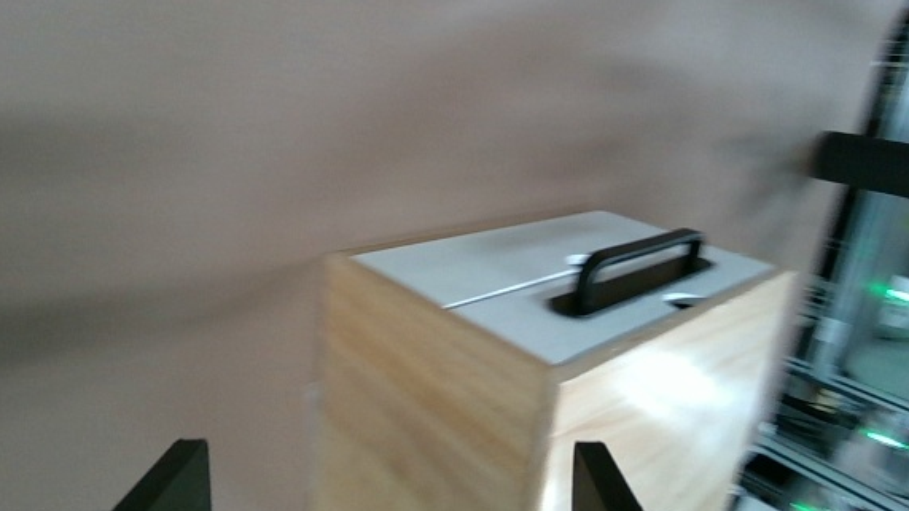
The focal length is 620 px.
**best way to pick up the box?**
Grip it by the black bar on top and lift slowly, in case that panel comes loose.

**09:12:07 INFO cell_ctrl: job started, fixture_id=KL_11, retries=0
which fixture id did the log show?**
The log shows fixture id KL_11.

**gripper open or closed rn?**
Open, fingers apart.

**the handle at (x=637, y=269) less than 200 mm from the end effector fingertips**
no

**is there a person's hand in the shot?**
No, no hand visible.

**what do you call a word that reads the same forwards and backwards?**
It's called a palindrome, like 'level'.

